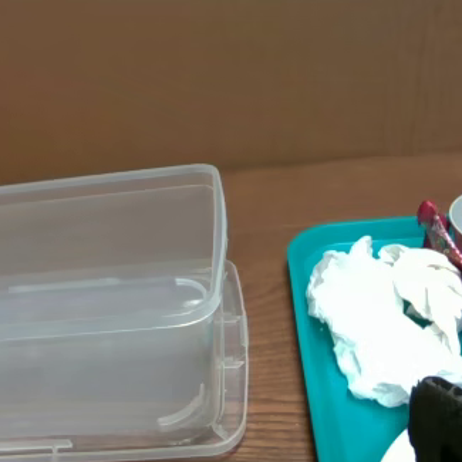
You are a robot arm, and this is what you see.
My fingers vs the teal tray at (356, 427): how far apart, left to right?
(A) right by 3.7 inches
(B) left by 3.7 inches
(A)
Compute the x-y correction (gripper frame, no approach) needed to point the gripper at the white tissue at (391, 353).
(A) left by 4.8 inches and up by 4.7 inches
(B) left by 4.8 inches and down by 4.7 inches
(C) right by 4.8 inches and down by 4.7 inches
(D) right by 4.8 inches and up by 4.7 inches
(C)
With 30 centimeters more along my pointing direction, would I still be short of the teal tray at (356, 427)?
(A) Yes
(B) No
(B)
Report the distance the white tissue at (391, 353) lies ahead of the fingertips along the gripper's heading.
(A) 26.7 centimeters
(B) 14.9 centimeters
(B)
